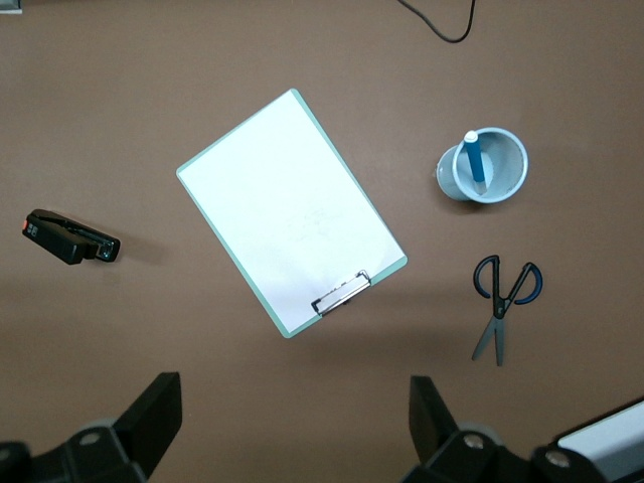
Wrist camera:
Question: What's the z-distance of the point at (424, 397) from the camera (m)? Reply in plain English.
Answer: Seen from the camera, the point at (424, 397) lies at a depth of 0.129m.

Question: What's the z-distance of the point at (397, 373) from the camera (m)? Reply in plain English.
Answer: Seen from the camera, the point at (397, 373) lies at a depth of 0.588m.

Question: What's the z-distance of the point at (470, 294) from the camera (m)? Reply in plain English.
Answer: Seen from the camera, the point at (470, 294) lies at a depth of 0.572m.

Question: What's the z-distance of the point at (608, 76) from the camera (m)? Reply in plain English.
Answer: Seen from the camera, the point at (608, 76) lies at a depth of 0.541m.

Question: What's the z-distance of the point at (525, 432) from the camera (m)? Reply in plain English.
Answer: Seen from the camera, the point at (525, 432) lies at a depth of 0.578m.

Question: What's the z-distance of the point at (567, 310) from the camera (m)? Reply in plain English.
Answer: Seen from the camera, the point at (567, 310) lies at a depth of 0.563m.

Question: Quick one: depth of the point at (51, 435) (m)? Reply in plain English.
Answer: From the lens, the point at (51, 435) is about 0.637m away.

